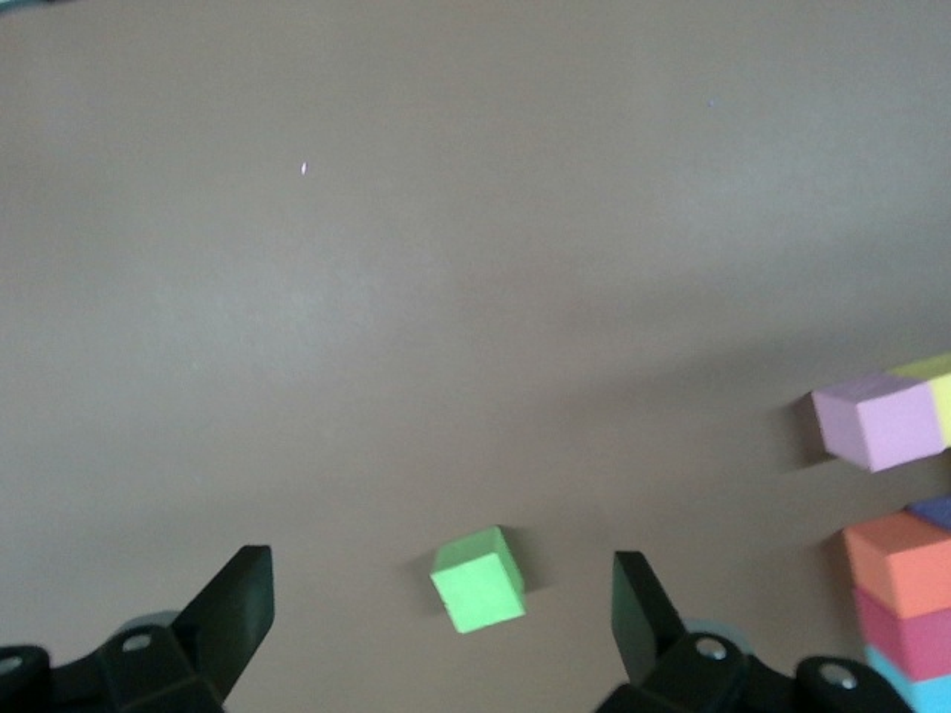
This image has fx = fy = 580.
Would a move to the left bring the gripper in line with the purple block @ x=877, y=416? (yes/no)

No

Report fingertip-to-green cube @ x=477, y=578 range. In centimetres, please.

About 34 centimetres.

What's the z-distance of the purple block @ x=877, y=416 from the camera (centimetres)?

I'd say 46 centimetres.

